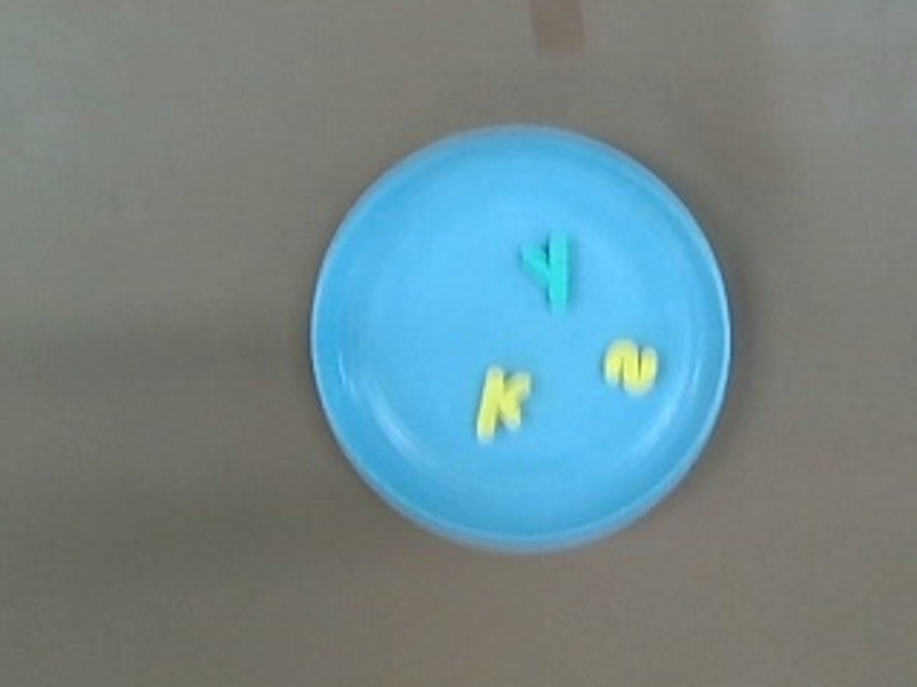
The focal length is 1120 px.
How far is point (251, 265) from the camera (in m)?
0.551
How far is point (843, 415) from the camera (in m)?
0.546
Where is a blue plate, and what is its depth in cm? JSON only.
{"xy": [401, 432], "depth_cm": 55.0}
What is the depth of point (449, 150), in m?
0.518
